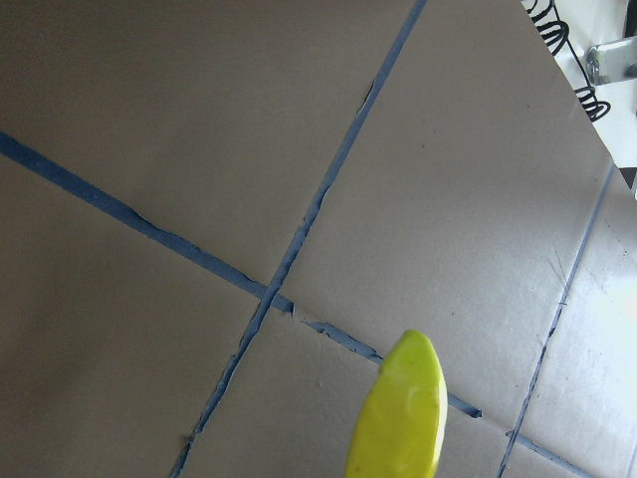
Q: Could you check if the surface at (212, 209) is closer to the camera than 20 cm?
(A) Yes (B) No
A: (B) No
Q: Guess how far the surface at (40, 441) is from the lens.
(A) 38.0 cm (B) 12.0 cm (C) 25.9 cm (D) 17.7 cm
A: (C) 25.9 cm
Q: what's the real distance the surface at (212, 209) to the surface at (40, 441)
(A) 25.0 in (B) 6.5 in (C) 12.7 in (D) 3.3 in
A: (B) 6.5 in
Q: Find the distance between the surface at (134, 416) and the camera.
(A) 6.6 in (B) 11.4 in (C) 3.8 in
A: (B) 11.4 in
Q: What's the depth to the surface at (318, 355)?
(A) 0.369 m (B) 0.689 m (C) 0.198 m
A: (A) 0.369 m
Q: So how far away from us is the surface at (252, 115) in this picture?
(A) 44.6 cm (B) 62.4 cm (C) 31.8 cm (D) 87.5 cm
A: (C) 31.8 cm
